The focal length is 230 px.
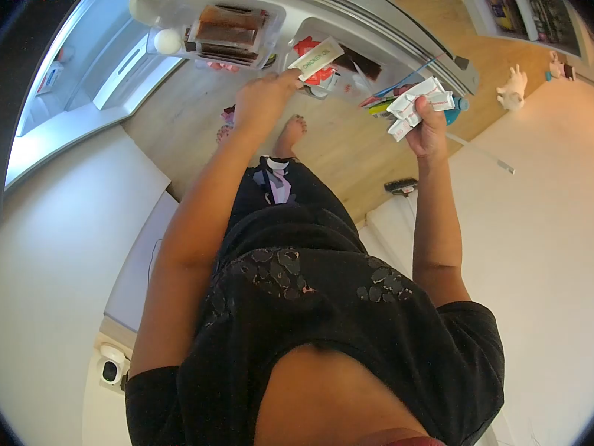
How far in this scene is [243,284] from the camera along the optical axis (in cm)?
17.2

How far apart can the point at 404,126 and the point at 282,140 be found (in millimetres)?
848

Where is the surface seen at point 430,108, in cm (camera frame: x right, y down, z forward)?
(18.0, -15.5, 24.2)

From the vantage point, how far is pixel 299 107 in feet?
3.304

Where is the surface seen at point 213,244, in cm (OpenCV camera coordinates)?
(-9.7, 2.4, 25.4)

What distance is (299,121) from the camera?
1.034 meters

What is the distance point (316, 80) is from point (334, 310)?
36.8 centimetres

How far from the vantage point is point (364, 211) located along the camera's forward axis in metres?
1.440

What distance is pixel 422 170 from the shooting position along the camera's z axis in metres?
0.325

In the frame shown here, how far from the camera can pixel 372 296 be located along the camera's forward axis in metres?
0.186

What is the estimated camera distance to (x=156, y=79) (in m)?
0.714

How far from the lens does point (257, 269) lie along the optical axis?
0.182 metres

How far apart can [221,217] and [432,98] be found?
31.8cm

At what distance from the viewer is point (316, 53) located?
0.306m

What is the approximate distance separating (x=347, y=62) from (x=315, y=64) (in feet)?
0.202

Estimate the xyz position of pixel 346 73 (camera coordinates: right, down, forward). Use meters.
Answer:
(0.090, -0.271, 0.342)

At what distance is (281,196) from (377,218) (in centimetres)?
98.5
